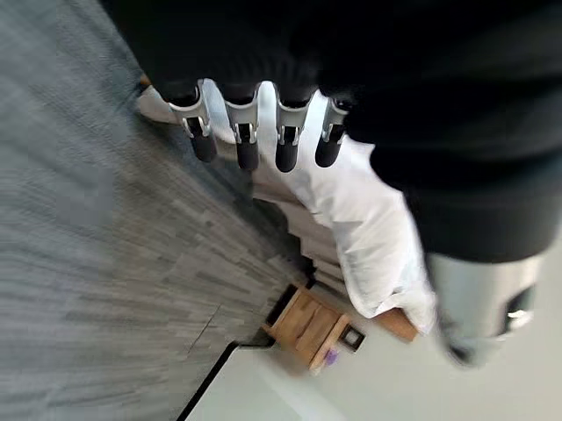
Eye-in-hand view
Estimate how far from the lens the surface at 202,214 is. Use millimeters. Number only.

994

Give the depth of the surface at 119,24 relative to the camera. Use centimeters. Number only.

6.7

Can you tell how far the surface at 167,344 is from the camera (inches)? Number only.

46.1

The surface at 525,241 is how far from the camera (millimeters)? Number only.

110

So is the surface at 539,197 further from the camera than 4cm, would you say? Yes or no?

yes

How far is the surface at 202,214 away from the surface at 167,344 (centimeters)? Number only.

61.0

